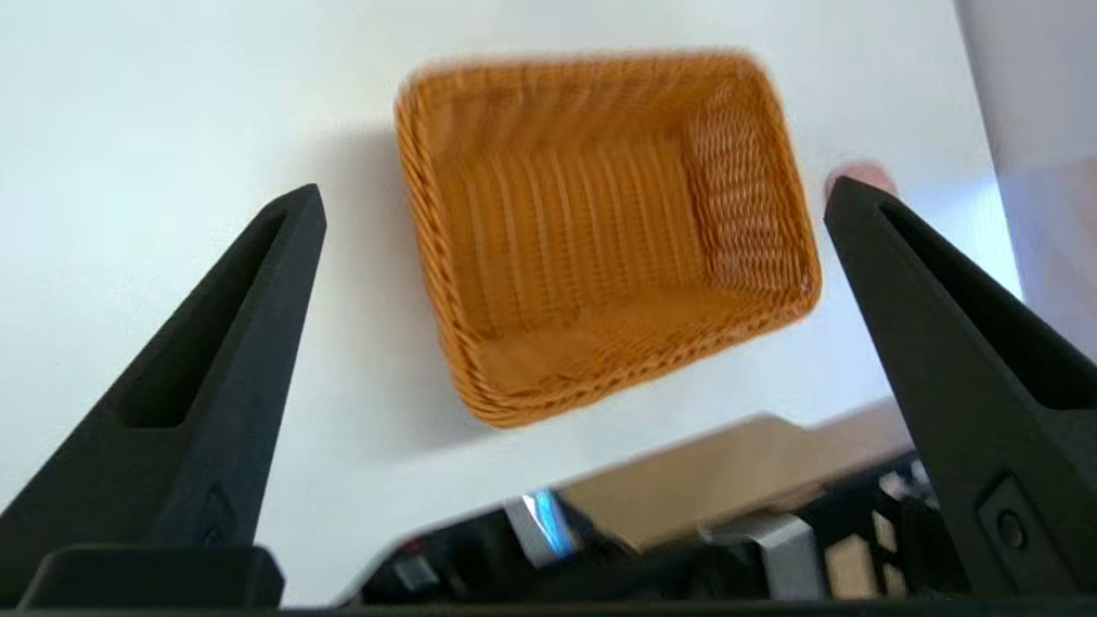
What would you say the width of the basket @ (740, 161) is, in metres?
0.200 metres
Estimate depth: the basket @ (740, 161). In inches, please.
Around 20.4 inches.
